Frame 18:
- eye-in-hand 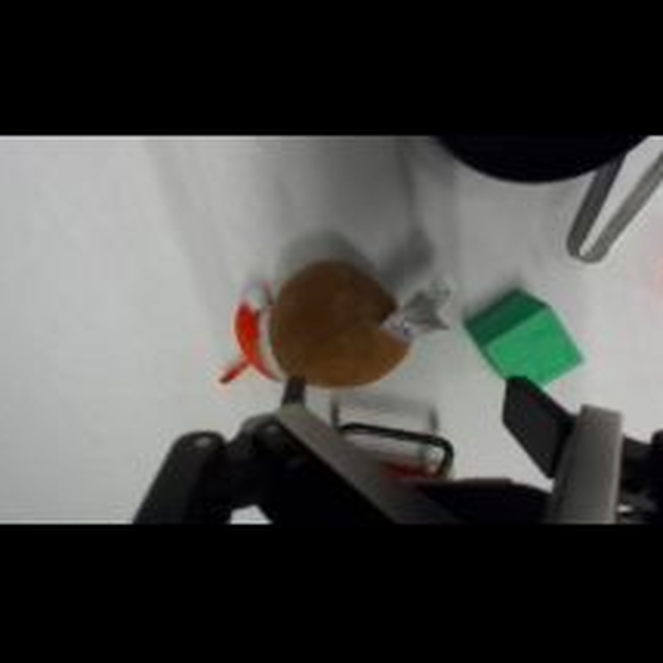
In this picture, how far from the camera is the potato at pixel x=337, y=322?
~25 cm
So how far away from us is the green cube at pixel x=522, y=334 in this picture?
~28 cm
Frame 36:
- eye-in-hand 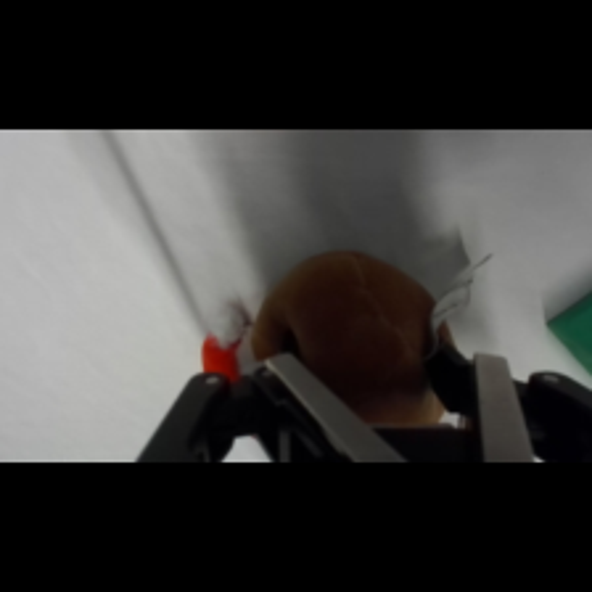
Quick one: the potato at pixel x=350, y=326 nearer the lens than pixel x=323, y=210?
Yes
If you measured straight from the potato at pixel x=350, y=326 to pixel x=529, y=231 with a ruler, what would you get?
~12 cm
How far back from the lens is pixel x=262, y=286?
~19 cm
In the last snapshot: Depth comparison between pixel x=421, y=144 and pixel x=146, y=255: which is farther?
Pixel x=146, y=255
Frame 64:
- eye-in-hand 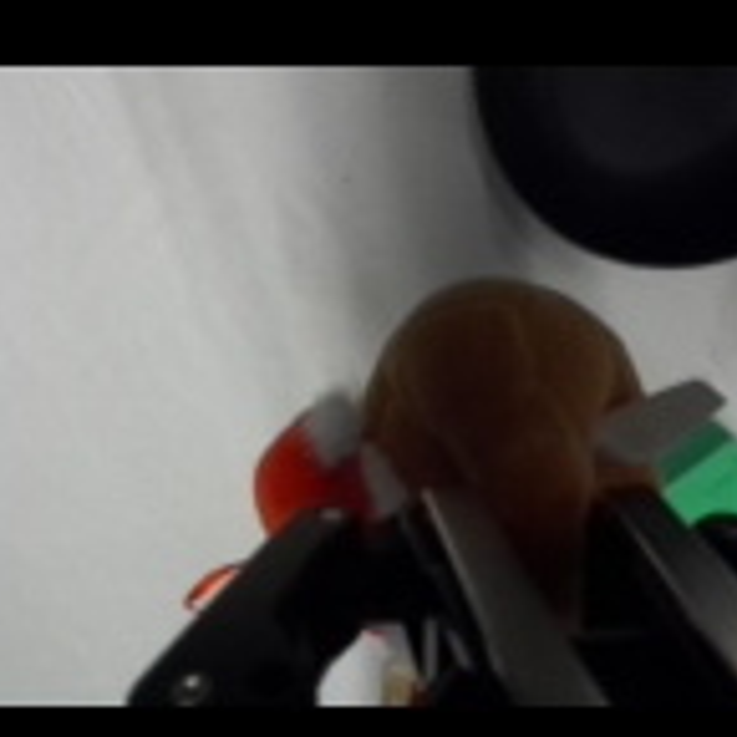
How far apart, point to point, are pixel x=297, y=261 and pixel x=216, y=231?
~5 cm
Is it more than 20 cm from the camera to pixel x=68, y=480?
Yes
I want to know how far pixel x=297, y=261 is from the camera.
~34 cm
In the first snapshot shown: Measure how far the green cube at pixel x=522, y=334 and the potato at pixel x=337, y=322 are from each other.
~14 cm
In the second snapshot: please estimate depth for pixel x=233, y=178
~17 cm
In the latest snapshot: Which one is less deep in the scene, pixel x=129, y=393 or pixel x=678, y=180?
Pixel x=678, y=180
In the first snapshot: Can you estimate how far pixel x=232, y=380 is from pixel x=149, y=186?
~18 cm
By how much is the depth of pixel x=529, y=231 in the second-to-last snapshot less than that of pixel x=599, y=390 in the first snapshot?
18 cm
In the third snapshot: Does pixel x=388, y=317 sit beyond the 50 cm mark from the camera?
No
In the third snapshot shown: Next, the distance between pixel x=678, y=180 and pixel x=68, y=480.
~39 cm
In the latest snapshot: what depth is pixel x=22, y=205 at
~35 cm
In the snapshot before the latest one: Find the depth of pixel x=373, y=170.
~16 cm
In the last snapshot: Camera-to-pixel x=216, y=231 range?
~34 cm
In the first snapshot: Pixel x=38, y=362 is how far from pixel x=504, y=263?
~43 cm
